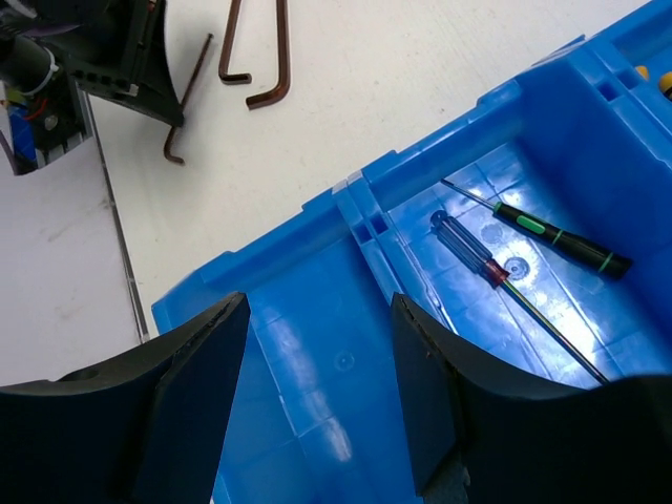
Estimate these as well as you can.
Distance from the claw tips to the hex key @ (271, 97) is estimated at 321 millimeters.
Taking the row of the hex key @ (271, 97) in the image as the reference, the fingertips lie below it.
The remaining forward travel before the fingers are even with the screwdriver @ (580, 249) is 106 millimeters.
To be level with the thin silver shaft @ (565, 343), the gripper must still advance 55 millimeters.
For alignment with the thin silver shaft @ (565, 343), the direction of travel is right.
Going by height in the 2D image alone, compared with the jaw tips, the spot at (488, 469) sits lower.
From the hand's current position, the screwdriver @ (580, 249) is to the right.
